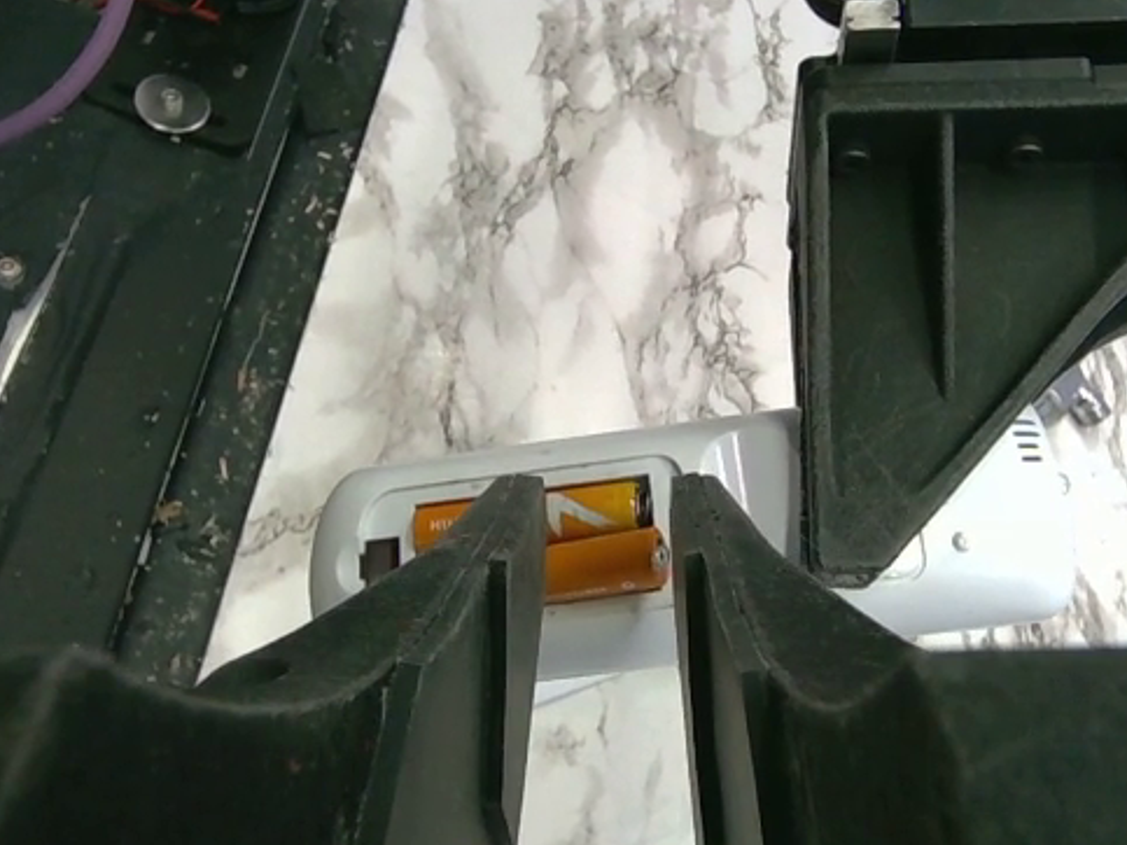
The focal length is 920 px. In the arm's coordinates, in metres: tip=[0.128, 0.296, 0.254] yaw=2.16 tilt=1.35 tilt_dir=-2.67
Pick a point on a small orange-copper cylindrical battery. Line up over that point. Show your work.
Small orange-copper cylindrical battery: pixel (610, 563)
Going straight down, the gripper lands at: (569, 524)
Offset right in the picture ≈ 0.007 m
Offset up in the picture ≈ -0.007 m
Picture right, in the arm's axes = (cos(yaw), sin(yaw)) = (cos(2.16), sin(2.16)) = (-0.556, 0.831)
Picture up, in the arm's axes = (-sin(yaw), cos(yaw)) = (-0.831, -0.556)
Move = offset right × picture right + offset up × picture up = 0.007 × (-0.556, 0.831) + (-0.007) × (-0.831, -0.556) = (0.002, 0.010) m
Target = tip + move = (0.128, 0.296) + (0.002, 0.010) = (0.130, 0.306) m
Distance to move = √(0.002² + 0.010²) = 0.010 m
Already lined up (within 0.02 m)? 0.010 < 0.02, so yes
